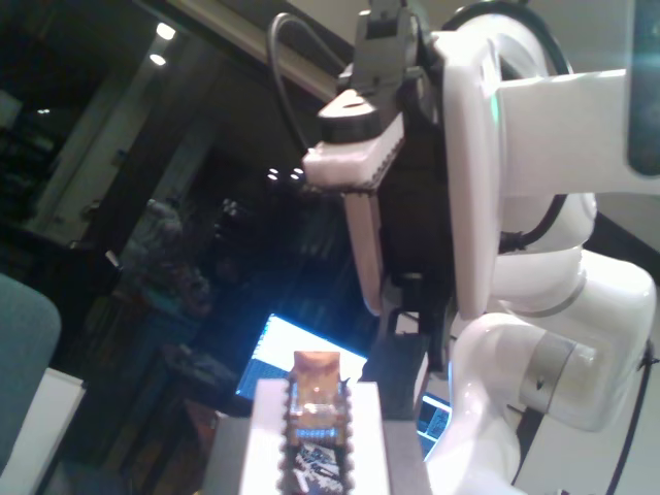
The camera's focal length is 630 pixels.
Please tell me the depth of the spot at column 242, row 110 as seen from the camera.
around 311 cm
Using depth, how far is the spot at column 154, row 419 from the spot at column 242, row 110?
around 152 cm
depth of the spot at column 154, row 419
around 285 cm
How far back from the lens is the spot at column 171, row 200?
around 300 cm
